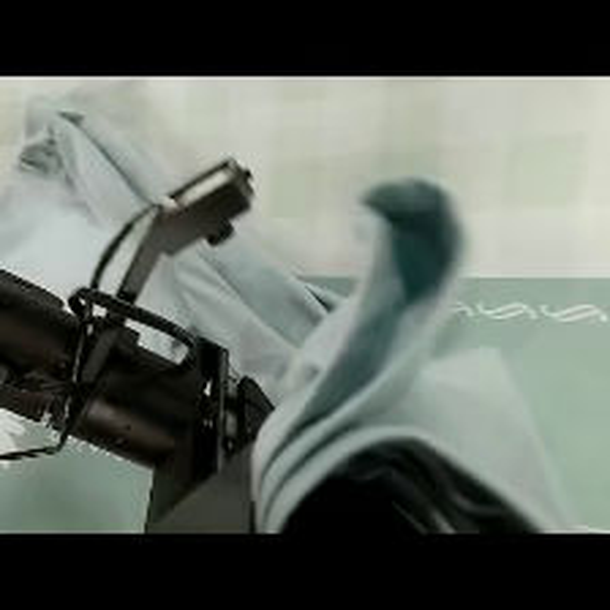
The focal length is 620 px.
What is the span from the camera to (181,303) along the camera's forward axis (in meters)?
0.456

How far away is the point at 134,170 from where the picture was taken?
0.502 m

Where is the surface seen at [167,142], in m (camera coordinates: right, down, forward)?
(-0.076, -0.154, 0.490)

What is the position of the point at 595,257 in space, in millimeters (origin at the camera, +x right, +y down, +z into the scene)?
(177, -44, 336)

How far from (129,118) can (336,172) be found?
19.8 centimetres

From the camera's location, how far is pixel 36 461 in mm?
568

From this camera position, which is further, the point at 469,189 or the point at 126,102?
the point at 126,102

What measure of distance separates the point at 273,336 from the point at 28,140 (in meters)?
0.326

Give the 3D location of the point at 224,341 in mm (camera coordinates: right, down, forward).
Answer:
(-28, 2, 437)

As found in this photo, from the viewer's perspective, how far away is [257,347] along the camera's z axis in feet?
1.400

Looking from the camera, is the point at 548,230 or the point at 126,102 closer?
the point at 548,230

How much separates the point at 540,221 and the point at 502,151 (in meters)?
0.047

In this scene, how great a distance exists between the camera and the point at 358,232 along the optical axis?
0.406 meters

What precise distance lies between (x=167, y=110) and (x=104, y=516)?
13.18 inches

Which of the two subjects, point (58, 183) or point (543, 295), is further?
point (58, 183)

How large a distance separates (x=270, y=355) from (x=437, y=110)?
0.610 ft

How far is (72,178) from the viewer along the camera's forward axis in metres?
0.538

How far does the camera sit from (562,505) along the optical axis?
34.1 cm

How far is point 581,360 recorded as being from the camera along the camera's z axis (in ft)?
1.112

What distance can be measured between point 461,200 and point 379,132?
0.071 metres

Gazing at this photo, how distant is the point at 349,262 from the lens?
16.08 inches
